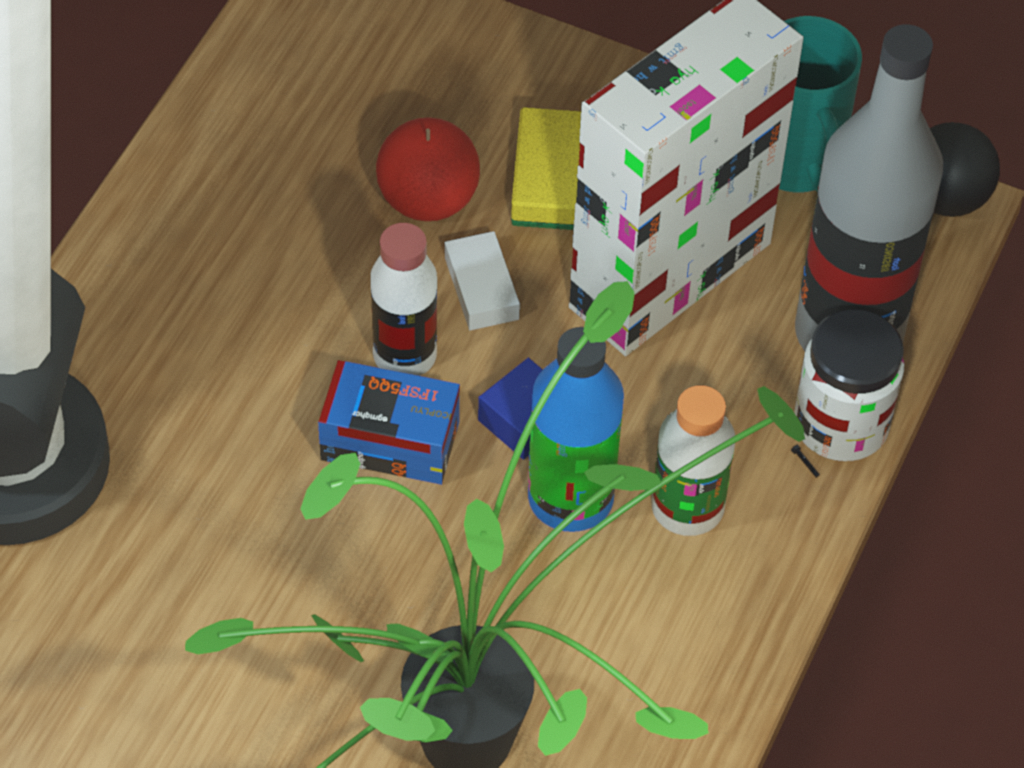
- how wide the bottle seen at (404,302) is?
a. 0.04 metres
b. 0.03 metres
c. 0.07 metres
- a. 0.04 metres
- width of the block seen at (481,281)?
a. 0.02 metres
b. 0.04 metres
- b. 0.04 metres
